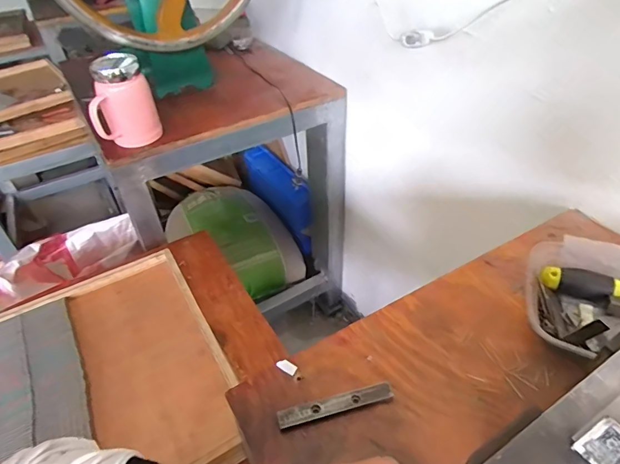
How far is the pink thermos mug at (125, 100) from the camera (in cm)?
73.1
